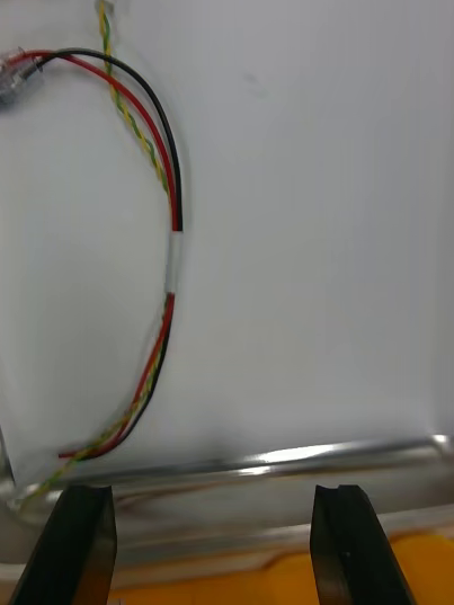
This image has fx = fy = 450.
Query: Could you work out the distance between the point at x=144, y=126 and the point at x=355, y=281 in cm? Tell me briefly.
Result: About 9.9 centimeters, straight-line.
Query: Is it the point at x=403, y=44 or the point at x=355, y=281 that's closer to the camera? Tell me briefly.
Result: Closer: the point at x=403, y=44
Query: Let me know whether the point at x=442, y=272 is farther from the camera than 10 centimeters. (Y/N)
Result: Y
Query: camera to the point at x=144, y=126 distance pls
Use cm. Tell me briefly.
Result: I'd estimate 14.8 centimeters.
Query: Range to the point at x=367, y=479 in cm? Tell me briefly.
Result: 20.3 centimeters, roughly.
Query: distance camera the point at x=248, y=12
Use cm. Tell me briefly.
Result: Roughly 13.9 centimeters.
